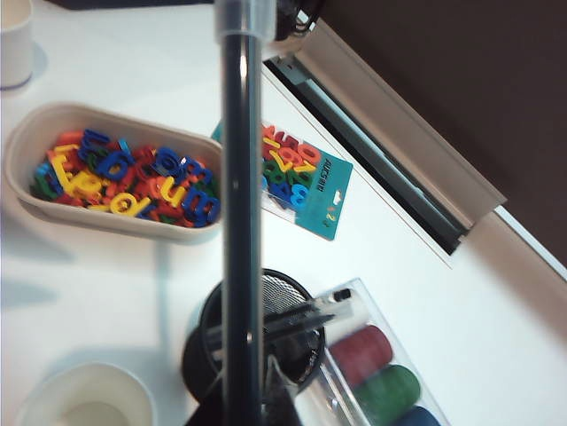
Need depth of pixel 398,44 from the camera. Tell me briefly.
Close to 56.2 centimetres.
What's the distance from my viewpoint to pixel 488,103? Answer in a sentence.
It's about 51.9 centimetres away.
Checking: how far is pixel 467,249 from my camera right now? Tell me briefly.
About 53.6 centimetres.
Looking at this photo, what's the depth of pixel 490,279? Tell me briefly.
About 52.3 centimetres from the camera.
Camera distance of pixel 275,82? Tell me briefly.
Around 57.1 centimetres.
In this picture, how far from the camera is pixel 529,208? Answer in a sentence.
The depth is 54.9 centimetres.
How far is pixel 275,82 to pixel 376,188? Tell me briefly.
20.7 centimetres
